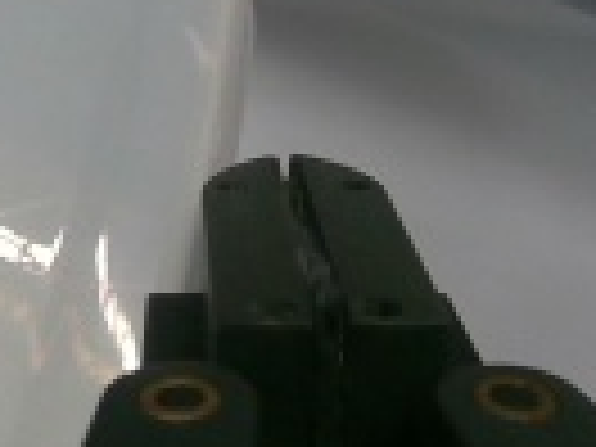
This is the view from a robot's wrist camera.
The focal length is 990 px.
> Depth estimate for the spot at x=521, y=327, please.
Roughly 17 centimeters.
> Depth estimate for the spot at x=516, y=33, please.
Roughly 20 centimeters.
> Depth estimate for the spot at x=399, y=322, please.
Roughly 8 centimeters.
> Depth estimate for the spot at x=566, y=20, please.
Roughly 20 centimeters.
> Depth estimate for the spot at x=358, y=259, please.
Roughly 9 centimeters.
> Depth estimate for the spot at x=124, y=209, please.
Roughly 17 centimeters.
